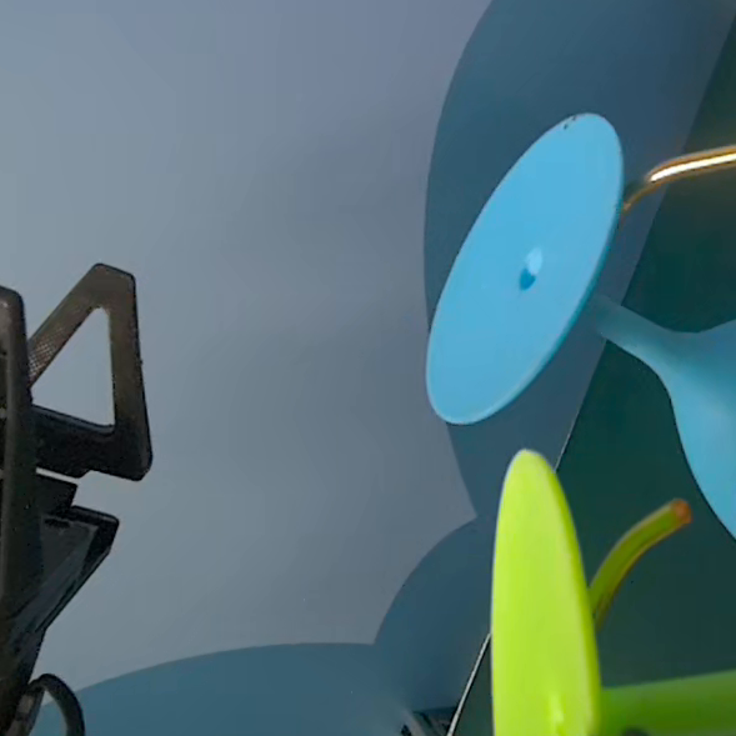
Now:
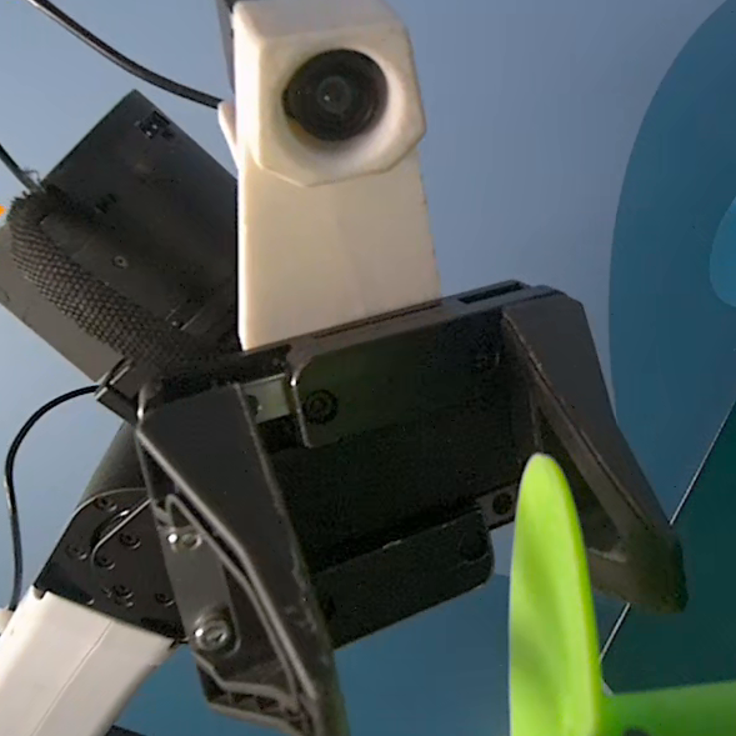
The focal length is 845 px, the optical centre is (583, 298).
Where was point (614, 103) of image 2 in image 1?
[405, 83]
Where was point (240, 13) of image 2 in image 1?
moved
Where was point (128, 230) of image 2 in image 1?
moved
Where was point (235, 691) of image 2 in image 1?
moved
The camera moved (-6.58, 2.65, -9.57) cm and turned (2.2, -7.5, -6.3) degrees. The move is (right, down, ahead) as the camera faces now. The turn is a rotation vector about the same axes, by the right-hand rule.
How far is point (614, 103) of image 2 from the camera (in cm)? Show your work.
Same point in image 1: (405, 83)
Lens distortion: small, but non-square pixels can throw off triangulation
Estimated depth ≈ 80.9 cm
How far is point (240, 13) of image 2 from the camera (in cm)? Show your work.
Same point in image 1: it moved, so can't triangulate
Estimated depth ≈ 16.3 cm
